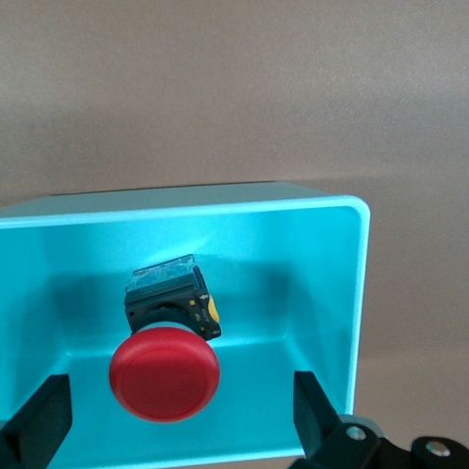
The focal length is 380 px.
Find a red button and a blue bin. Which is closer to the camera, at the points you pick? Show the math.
Red button: pixel (164, 370), depth ≈ 12.6 cm
Blue bin: pixel (30, 276), depth ≈ 17.7 cm
Depths: 12.6 < 17.7
Answer: red button
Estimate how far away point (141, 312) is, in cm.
16.0
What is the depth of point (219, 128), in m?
0.180
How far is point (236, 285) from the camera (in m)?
0.206
